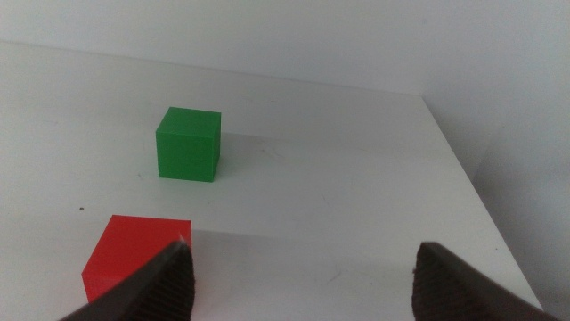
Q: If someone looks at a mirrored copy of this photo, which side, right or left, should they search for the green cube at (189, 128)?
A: right
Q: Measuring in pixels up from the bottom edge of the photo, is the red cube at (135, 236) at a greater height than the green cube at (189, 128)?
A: no
